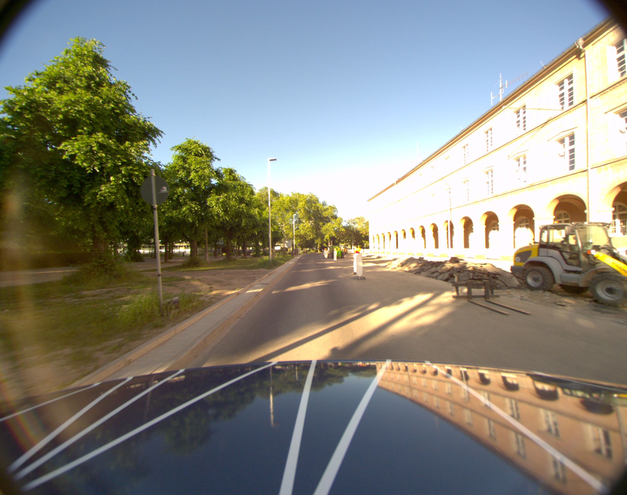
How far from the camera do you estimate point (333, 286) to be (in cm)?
955

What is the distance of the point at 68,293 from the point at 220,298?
18.2 feet

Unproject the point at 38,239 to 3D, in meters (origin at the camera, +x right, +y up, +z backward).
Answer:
(-27.58, 1.06, -21.97)

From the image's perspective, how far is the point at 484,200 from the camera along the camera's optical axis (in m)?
21.0

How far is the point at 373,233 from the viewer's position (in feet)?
177

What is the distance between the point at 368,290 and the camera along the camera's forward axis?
27.5 feet

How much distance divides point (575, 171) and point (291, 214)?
54.7m

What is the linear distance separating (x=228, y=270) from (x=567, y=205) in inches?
1021

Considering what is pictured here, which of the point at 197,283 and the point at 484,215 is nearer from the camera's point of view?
the point at 197,283

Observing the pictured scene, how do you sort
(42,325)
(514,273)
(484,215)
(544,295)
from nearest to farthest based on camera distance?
1. (42,325)
2. (544,295)
3. (514,273)
4. (484,215)

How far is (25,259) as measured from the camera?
69.2 feet

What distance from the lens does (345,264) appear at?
836 inches

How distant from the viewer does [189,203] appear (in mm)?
15779

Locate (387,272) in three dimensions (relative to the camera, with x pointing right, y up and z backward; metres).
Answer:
(4.71, -1.47, -14.25)

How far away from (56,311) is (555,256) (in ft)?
48.0

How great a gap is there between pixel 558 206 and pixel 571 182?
481 cm

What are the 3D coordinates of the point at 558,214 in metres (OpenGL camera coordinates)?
(19.68, 2.90, -17.81)

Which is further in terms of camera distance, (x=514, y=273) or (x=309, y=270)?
(x=309, y=270)

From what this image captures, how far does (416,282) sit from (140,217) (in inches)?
545

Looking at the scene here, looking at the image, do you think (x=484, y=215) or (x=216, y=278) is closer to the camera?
(x=216, y=278)

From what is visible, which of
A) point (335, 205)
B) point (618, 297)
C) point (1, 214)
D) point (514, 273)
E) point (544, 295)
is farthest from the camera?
point (335, 205)

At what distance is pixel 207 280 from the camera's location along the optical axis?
10794 millimetres

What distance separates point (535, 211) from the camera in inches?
643
